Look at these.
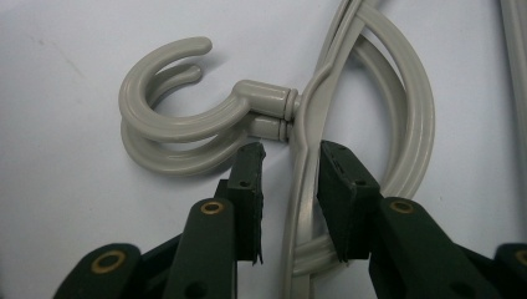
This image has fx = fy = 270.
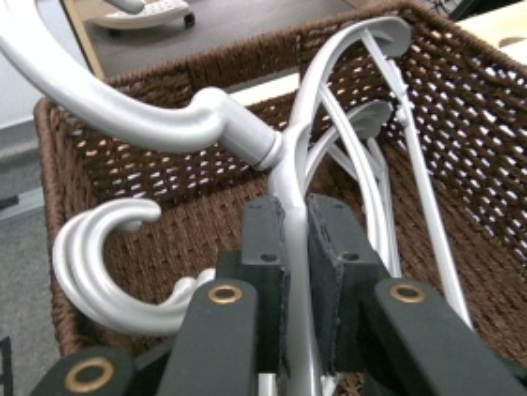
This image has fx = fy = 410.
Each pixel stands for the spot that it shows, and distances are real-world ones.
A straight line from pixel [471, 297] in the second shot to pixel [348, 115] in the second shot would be 15.8 cm long.
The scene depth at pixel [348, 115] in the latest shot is 32.5 cm.
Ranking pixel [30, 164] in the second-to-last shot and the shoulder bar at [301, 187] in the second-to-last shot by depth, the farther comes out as pixel [30, 164] in the second-to-last shot.
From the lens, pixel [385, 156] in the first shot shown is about 12.1 cm away.
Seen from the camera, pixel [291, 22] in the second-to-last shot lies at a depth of 15.6 cm.
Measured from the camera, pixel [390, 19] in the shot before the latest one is 15.1 cm away.
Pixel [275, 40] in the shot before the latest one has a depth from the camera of 15.2 cm.
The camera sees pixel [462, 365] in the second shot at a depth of 5.4 cm.
